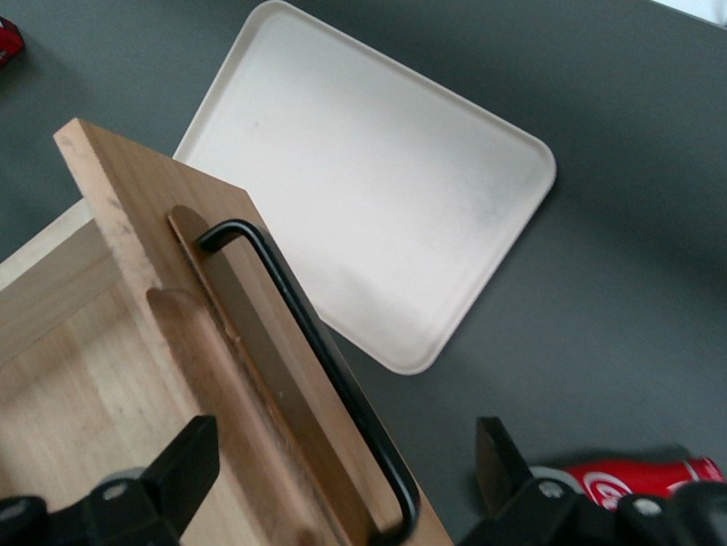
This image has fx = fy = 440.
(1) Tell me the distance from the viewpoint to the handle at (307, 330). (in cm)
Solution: Depth: 17.9 cm.
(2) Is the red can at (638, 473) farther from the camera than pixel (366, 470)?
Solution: Yes.
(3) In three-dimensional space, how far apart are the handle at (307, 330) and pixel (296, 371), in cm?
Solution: Approximately 3.6 cm.
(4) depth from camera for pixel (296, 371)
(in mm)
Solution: The camera is 206 mm from pixel (296, 371).
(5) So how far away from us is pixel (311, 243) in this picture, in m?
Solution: Close to 0.483 m.
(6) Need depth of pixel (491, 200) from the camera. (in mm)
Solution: Approximately 433 mm.
